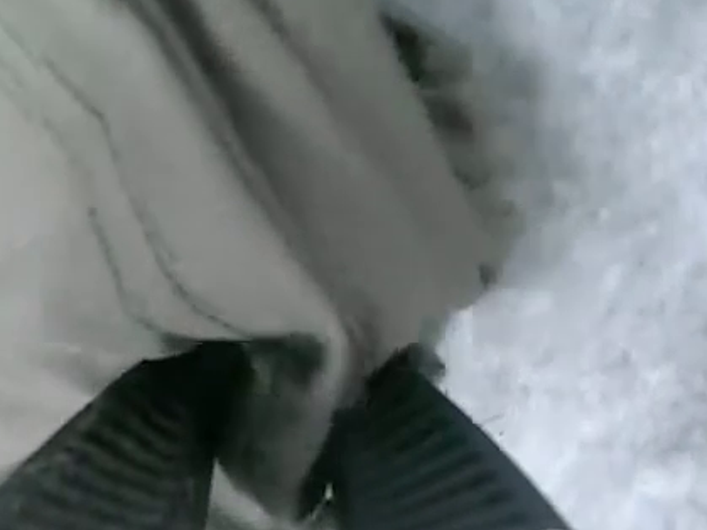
The nearer to the camera, of the spot at pixel x=446, y=389 and the spot at pixel x=515, y=31, is the spot at pixel x=515, y=31.
The camera sees the spot at pixel x=19, y=289 at a depth of 12.3 centimeters.
The depth at the spot at pixel x=547, y=260 is 11.3 centimeters.
Straight-line distance, the spot at pixel x=159, y=454 to the spot at pixel x=446, y=389: 4.7 centimeters.
From the camera's viewpoint, the farther of the spot at pixel x=159, y=454 and the spot at pixel x=43, y=387 is the spot at pixel x=43, y=387.
As far as I can tell, the spot at pixel x=36, y=173 is 11.3 centimeters from the camera.
Between the spot at pixel x=515, y=31 and the spot at pixel x=43, y=387, the distance is 9.6 centimeters.
